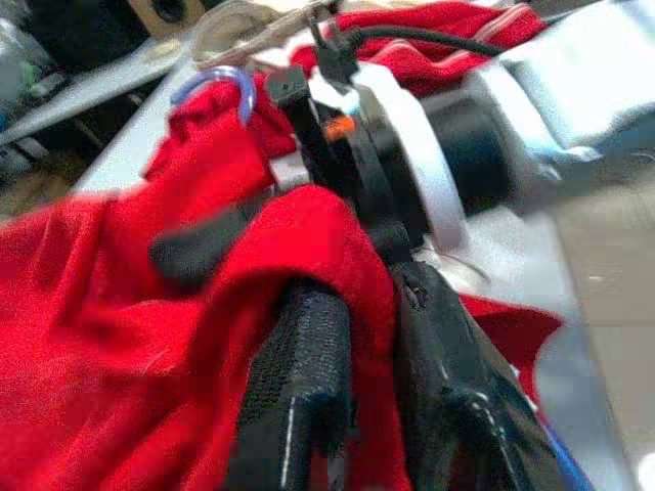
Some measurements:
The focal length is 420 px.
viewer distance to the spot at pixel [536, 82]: 13.0 cm
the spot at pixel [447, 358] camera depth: 6.1 cm
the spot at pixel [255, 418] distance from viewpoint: 5.7 cm
